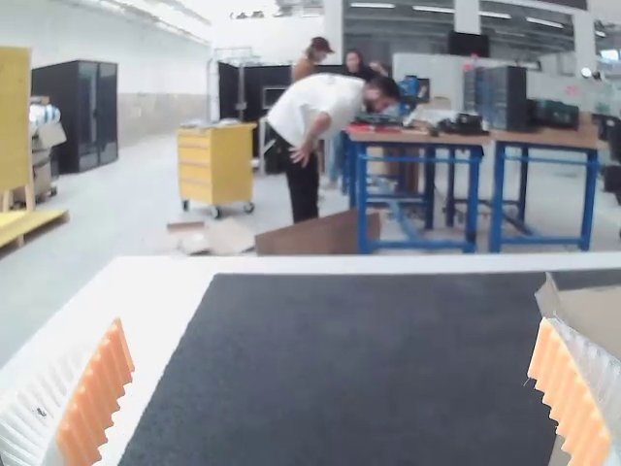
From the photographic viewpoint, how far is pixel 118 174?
7276 mm

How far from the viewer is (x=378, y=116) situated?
140.43 inches

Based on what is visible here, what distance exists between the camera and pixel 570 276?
995mm

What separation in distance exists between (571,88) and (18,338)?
26.121 ft

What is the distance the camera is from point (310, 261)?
1.09 meters

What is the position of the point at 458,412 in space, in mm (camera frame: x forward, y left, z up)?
(545, -135, -184)

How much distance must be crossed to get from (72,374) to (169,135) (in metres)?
9.53

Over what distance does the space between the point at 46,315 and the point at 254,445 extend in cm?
257.1

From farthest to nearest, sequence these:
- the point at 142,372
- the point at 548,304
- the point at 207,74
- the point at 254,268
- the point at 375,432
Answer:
1. the point at 207,74
2. the point at 254,268
3. the point at 142,372
4. the point at 375,432
5. the point at 548,304

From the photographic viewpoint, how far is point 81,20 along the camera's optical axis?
6.70 meters

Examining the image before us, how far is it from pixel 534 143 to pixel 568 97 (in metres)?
5.44

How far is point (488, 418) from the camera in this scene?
52.8 cm

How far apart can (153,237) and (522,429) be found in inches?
157.93

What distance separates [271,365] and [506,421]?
29.8cm

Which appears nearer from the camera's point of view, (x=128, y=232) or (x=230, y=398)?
(x=230, y=398)

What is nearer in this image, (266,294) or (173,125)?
(266,294)

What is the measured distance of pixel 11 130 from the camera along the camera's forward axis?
424.4 cm

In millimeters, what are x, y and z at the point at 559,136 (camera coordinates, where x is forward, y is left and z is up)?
(2919, -1355, 641)

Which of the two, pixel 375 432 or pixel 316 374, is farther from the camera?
pixel 316 374

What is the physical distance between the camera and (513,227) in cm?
381.2

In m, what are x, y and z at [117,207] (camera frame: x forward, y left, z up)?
(5.316, 2.319, 0.379)

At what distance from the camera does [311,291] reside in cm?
91.6

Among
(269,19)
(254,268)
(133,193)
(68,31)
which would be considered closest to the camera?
(254,268)
